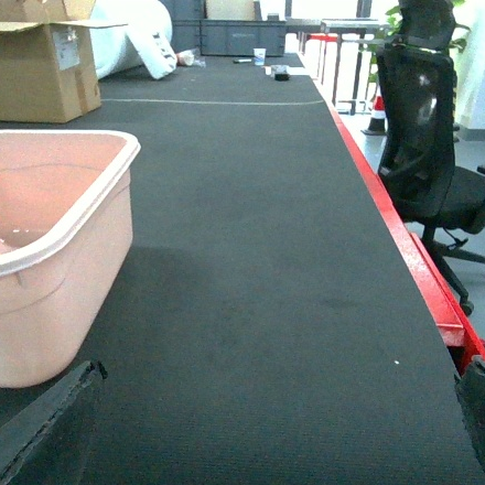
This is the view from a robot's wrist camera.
Query: If we only count the gripper's forward direction, how far is the box @ 1,287 from the fingertips? (Unit: centimetres) Number only.
Result: 17.0
Query: What side-to-side motion aligns the claw with the box @ 1,287? (Unit: centimetres) Number only. Use signs: + is left.
Result: 17.0
